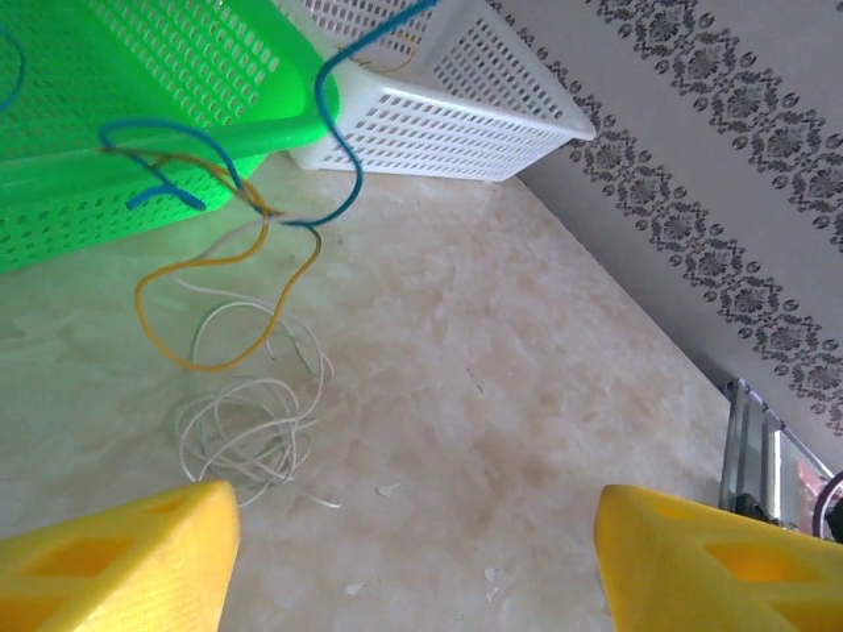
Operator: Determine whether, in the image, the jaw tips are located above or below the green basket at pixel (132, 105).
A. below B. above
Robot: A. below
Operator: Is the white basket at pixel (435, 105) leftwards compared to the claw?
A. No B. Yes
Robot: A. No
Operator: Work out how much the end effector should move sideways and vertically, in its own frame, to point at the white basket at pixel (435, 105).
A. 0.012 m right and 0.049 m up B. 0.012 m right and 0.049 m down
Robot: A. 0.012 m right and 0.049 m up
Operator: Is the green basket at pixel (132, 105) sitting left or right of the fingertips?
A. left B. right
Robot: A. left
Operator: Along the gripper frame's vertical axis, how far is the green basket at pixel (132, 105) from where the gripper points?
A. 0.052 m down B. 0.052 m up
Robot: B. 0.052 m up
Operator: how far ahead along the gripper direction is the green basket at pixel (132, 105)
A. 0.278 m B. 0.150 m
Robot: A. 0.278 m
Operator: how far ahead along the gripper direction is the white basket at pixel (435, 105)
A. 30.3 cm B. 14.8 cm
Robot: A. 30.3 cm
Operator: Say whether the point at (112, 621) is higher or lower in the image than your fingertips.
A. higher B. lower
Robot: B. lower
